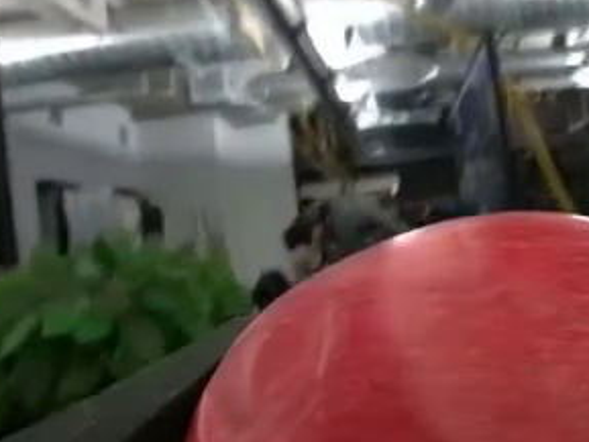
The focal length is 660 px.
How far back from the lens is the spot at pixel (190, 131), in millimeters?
Roughly 5699 millimeters from the viewpoint.
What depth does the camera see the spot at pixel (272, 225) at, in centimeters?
Its depth is about 552.4 centimeters.
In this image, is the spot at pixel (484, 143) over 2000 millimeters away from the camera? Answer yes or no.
no
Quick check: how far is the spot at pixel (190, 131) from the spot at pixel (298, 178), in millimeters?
They're about 995 millimeters apart.
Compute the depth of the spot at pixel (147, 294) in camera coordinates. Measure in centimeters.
The spot at pixel (147, 294) sits about 48.1 centimeters away.
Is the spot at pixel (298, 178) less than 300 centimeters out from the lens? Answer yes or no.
no
